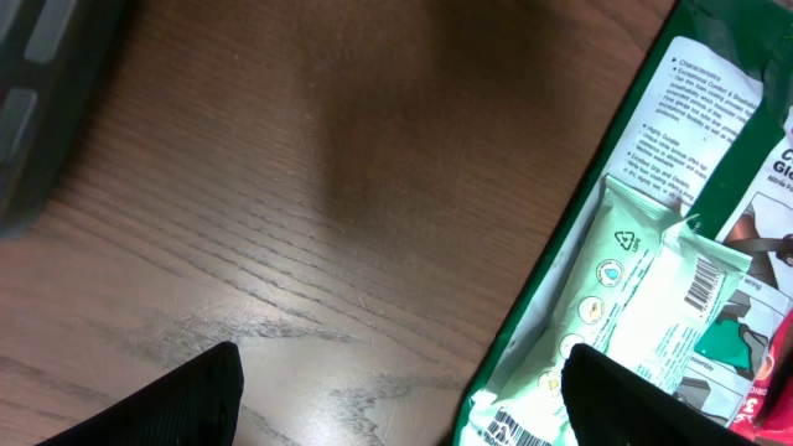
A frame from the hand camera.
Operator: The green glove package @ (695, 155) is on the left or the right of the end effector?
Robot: From what I can see, right.
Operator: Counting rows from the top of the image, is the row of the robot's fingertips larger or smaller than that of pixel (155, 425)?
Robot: The row number is smaller for the robot's fingertips.
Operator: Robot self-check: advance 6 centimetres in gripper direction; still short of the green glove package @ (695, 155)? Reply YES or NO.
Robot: YES
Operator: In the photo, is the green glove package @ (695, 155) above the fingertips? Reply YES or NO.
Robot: YES.
